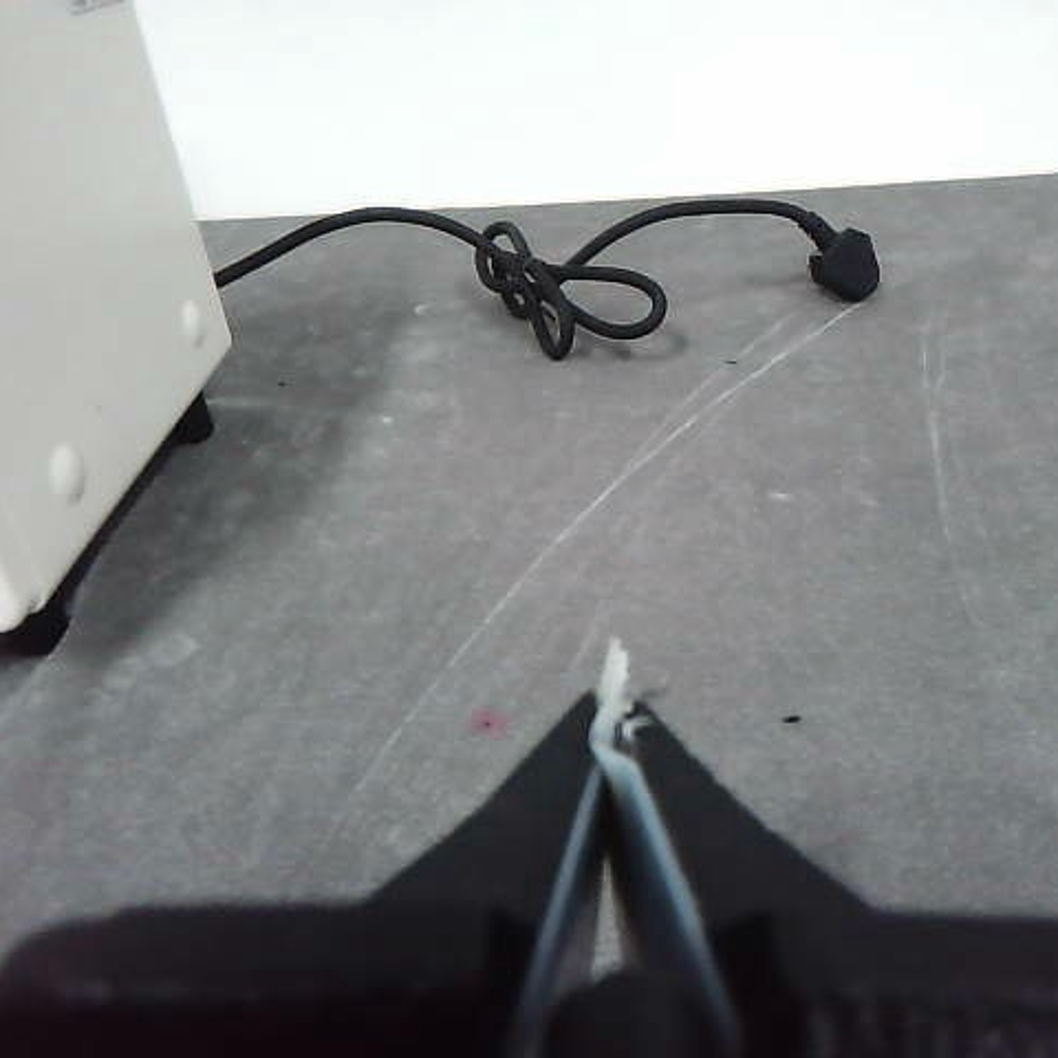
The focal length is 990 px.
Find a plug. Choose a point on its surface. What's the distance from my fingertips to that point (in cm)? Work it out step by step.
Where the fingertips would meet: at (611, 717), depth ≈ 13.4 cm
Plug: at (847, 267), depth ≈ 51.6 cm
Forward = object depth − fingertip depth = 51.6 − 13.4 = 38.2 cm
Right of the fingertips ≈ 12.2 cm
Down from the fingertips ≈ -16.0 cm
Total distance = √(forward² + right² + down²) = √(38.2² + 12.2² + (-16.0)²) = 43.2 cm
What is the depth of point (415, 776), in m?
0.28
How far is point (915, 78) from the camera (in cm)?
65.5
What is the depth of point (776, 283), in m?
0.56
